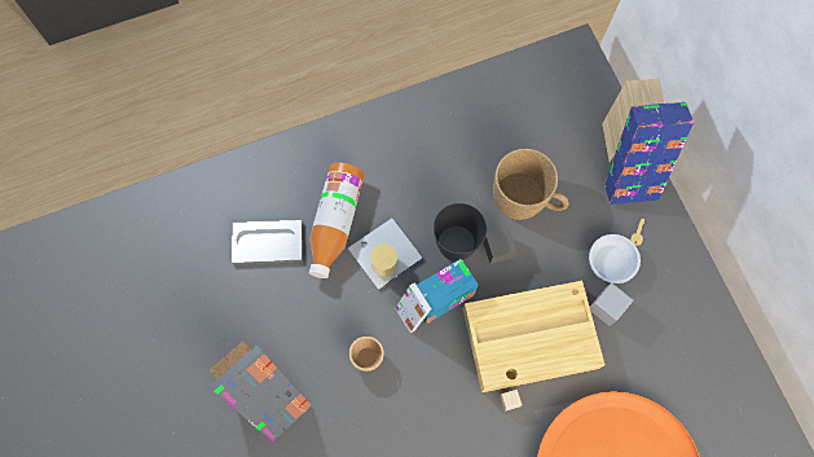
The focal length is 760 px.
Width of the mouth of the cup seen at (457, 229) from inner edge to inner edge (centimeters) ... 8.0
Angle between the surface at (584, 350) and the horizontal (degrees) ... 0
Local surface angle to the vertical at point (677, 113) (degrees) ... 75
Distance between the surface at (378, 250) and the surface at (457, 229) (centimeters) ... 14.3
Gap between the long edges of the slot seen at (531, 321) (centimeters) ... 3.5
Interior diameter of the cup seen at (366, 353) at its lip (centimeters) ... 4.6
